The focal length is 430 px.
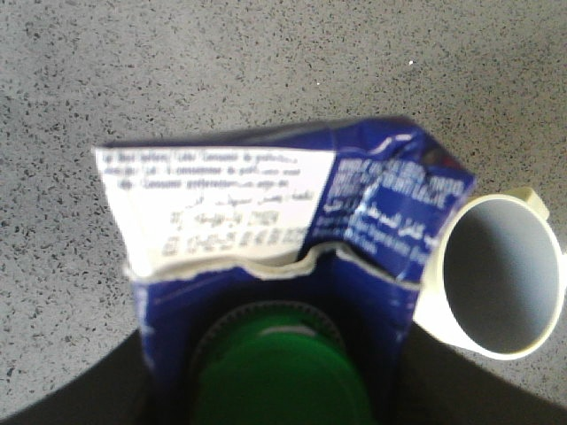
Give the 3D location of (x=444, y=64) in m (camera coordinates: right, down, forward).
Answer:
(0.133, -0.107, 0.362)

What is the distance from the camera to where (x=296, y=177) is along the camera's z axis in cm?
6.9

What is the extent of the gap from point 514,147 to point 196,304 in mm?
367

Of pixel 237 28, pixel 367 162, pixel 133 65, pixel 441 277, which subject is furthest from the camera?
pixel 237 28

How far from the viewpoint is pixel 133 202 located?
0.199 ft

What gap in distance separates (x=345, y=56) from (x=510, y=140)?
16.0 centimetres

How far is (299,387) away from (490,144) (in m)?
0.343

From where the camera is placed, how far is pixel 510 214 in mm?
253

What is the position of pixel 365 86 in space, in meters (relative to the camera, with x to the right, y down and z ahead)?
(0.063, -0.083, 0.339)

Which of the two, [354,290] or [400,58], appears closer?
[354,290]

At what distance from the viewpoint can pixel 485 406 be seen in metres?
0.066

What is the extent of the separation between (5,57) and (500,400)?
0.302 meters

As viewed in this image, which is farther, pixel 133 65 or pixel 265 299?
pixel 133 65

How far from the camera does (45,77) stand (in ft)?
0.880

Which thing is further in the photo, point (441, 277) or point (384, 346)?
point (441, 277)

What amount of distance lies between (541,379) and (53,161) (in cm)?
38.9

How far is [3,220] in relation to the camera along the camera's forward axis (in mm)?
251

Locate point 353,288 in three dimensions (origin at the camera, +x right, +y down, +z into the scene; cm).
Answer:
(1.3, 1.8, 8.2)

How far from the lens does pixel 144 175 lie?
0.195 ft

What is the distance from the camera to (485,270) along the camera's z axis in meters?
0.275

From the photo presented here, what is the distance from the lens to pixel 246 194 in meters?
0.067

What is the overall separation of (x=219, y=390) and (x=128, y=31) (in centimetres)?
27.3

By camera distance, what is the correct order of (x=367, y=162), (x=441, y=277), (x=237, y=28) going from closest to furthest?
(x=367, y=162), (x=441, y=277), (x=237, y=28)
